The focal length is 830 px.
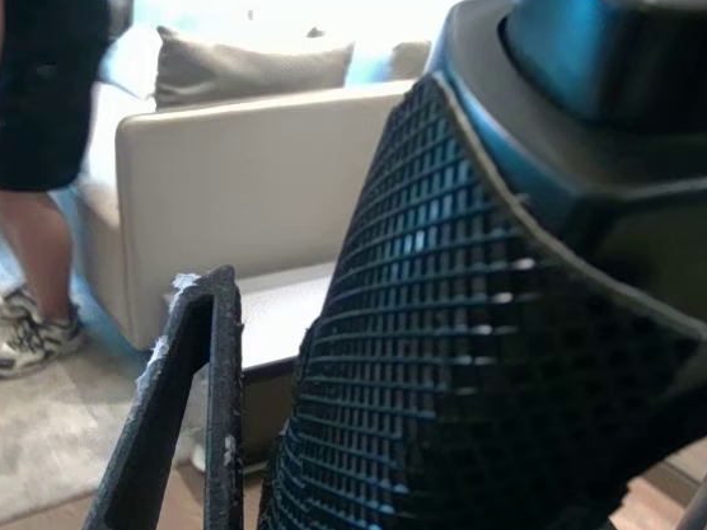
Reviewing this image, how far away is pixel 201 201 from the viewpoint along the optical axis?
1769mm

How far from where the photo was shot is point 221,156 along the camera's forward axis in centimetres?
175.7

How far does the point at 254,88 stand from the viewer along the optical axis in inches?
70.85

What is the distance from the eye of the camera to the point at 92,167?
6.446 feet

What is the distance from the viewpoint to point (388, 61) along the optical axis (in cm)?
199.9

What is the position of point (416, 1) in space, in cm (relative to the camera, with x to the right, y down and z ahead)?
(14.3, -63.9, 210.1)

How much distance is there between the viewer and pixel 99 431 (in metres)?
1.80

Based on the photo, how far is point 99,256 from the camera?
1912 millimetres

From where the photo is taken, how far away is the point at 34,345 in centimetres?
206.0

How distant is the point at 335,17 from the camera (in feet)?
7.75

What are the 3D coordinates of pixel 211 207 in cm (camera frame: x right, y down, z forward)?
(-31.5, -12.5, 179.3)

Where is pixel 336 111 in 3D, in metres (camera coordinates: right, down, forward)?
(-0.046, -0.340, 1.872)
